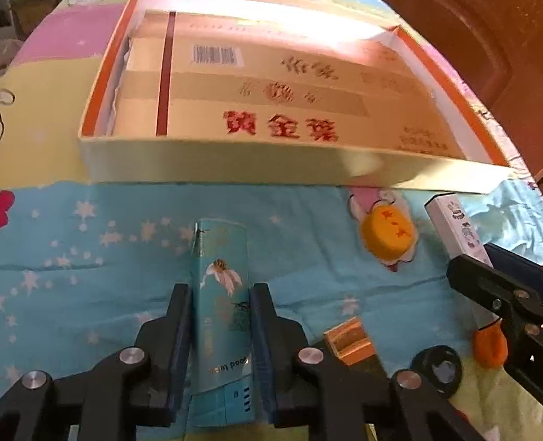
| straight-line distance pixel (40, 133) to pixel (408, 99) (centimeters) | 29.7 |
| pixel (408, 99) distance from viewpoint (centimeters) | 26.8 |
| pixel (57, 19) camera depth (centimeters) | 23.2 |
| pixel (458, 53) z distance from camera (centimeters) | 60.9 |
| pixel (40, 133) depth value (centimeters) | 15.4 |
